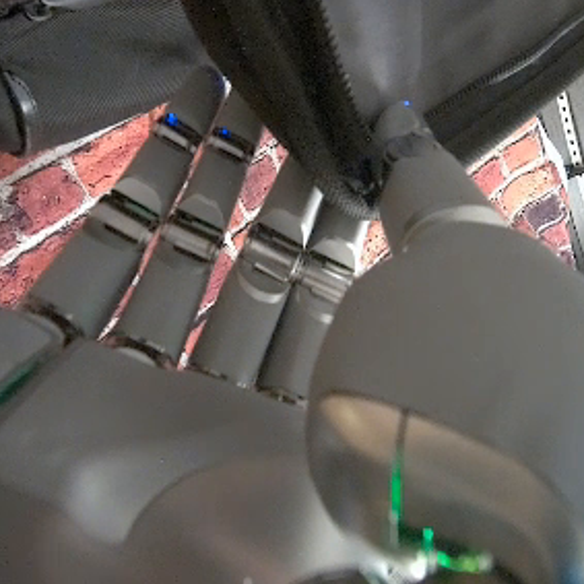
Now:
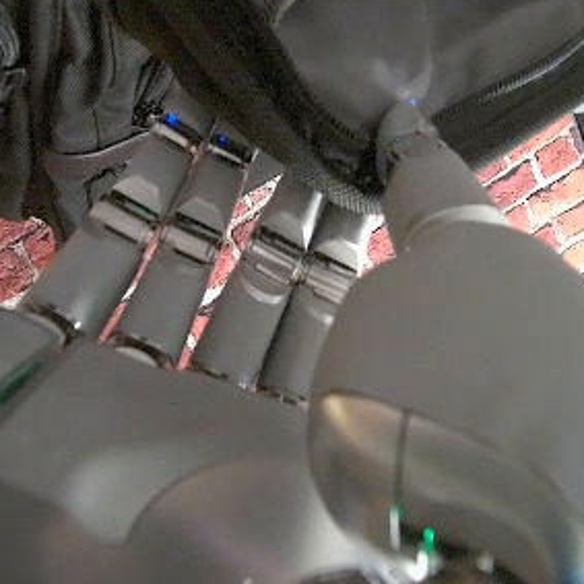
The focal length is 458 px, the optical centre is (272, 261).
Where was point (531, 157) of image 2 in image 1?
hidden
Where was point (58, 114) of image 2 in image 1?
out of view
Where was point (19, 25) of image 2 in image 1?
out of view
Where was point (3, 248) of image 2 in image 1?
out of view
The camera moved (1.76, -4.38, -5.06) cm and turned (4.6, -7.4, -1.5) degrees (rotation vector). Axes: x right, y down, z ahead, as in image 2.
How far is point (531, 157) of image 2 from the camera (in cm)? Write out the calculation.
Same point in image 1: hidden, so can't triangulate
Depth by eye: about 96.5 cm
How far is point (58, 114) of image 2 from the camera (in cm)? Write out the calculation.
Same point in image 1: out of view, so can't triangulate
Depth by eye: about 22.4 cm
